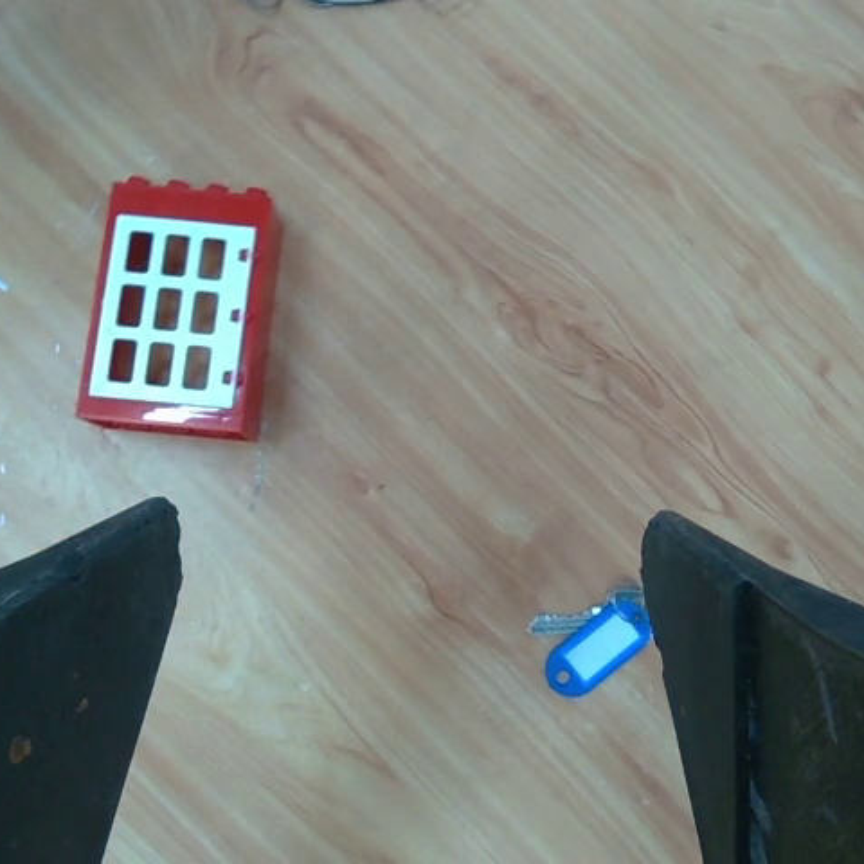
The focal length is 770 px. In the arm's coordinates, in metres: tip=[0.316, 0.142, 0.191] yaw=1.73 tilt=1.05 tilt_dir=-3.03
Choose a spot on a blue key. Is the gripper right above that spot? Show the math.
Blue key: pixel (609, 639)
Going straight down, the gripper lands at: (395, 544)
Offset right in the picture ≈ 0.088 m
Offset up in the picture ≈ -0.038 m
Picture right, in the arm's axes = (cos(yaw), sin(yaw)) = (cos(1.73), sin(1.73)) = (-0.159, 0.987)
Picture up, in the arm's axes = (-sin(yaw), cos(yaw)) = (-0.987, -0.159)
Move = offset right × picture right + offset up × picture up = 0.088 × (-0.159, 0.987) + (-0.038) × (-0.987, -0.159) = (0.024, 0.093) m
Goal = tip + move = (0.316, 0.142) + (0.024, 0.093) = (0.340, 0.235) m
Distance to move = √(0.024² + 0.093²) = 0.096 m
Lined up (within 0.02 m)? 0.096 ≥ 0.02, so no
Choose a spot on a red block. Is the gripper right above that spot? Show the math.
Red block: pixel (175, 364)
Going straight down, the gripper lands at: (395, 544)
Offset right in the picture ≈ -0.084 m
Offset up in the picture ≈ 0.067 m
Picture right, in the arm's axes = (cos(yaw), sin(yaw)) = (cos(1.73), sin(1.73)) = (-0.159, 0.987)
Picture up, in the arm's axes = (-sin(yaw), cos(yaw)) = (-0.987, -0.159)
Move = offset right × picture right + offset up × picture up = -0.084 × (-0.159, 0.987) + 0.067 × (-0.987, -0.159) = (-0.053, -0.094) m
Goal = tip + move = (0.316, 0.142) + (-0.053, -0.094) = (0.263, 0.048) m
Distance to move = √((-0.053)² + (-0.094)²) = 0.108 m
Lined up (within 0.02 m)? 0.108 ≥ 0.02, so no
